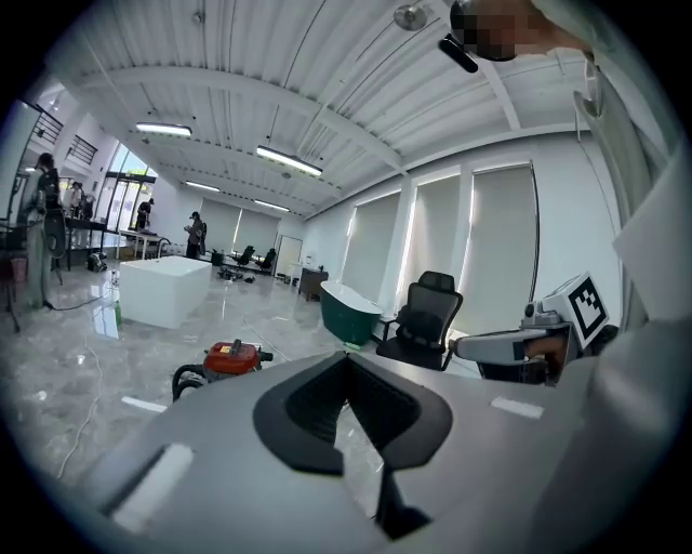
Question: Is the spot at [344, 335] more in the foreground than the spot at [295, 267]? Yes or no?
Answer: Yes.

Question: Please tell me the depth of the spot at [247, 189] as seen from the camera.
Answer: Around 4.42 metres.

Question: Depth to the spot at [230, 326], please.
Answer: Around 1.71 metres.

